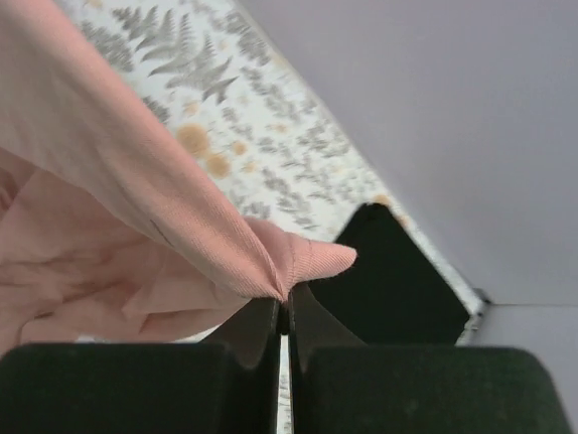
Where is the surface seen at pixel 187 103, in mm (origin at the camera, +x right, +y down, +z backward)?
(-121, -136, -475)

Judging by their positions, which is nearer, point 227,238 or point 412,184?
point 227,238

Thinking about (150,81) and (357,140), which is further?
(357,140)

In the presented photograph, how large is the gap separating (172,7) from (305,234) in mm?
327

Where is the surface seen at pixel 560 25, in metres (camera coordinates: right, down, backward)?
(0.241, -0.170, -0.351)

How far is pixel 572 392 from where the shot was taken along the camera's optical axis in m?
0.497

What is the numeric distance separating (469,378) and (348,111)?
0.566m

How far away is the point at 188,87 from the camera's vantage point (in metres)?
0.479

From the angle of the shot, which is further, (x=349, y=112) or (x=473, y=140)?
(x=349, y=112)

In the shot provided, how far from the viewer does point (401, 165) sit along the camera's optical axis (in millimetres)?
582

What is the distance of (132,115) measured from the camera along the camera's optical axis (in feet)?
0.418

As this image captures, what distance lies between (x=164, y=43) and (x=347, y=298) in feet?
1.281

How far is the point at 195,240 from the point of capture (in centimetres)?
15.0

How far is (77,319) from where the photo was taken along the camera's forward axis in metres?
0.355

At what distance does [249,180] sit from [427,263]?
0.301 meters

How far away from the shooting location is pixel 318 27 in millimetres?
504

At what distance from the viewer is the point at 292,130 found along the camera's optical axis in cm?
54.1

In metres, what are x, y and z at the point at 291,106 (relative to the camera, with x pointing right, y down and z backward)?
(0.004, -0.152, -0.547)

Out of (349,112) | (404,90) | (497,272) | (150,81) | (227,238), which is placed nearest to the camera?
(227,238)

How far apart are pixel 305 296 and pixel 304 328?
0.076 ft

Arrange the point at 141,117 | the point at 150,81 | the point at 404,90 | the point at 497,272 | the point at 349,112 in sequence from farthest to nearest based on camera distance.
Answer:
the point at 497,272 > the point at 349,112 > the point at 404,90 > the point at 150,81 > the point at 141,117

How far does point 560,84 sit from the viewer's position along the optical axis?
383 millimetres

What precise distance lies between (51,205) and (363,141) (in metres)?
0.413
